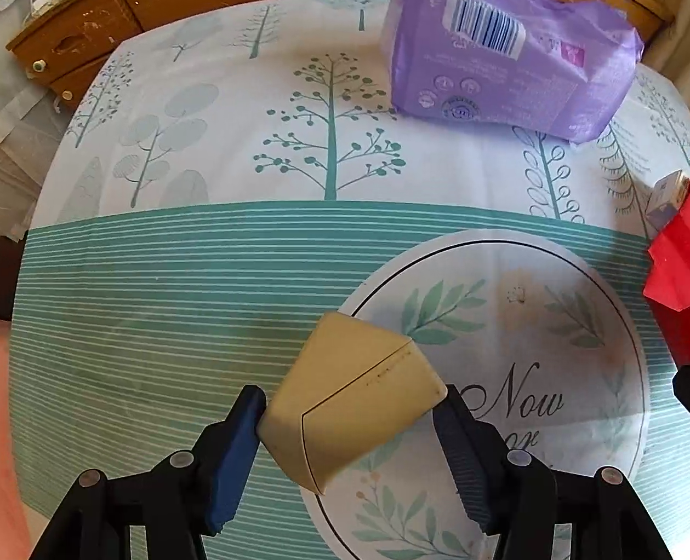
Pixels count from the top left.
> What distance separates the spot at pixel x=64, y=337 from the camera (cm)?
About 16.2 centimetres from the camera.
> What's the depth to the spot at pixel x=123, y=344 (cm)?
15.8 centimetres.
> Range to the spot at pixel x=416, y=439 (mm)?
About 137 millimetres.
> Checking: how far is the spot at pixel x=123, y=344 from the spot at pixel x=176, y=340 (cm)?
The distance is about 3.9 centimetres.
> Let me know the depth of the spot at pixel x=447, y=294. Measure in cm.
The depth is 15.4 centimetres.
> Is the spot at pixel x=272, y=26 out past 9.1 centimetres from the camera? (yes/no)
yes
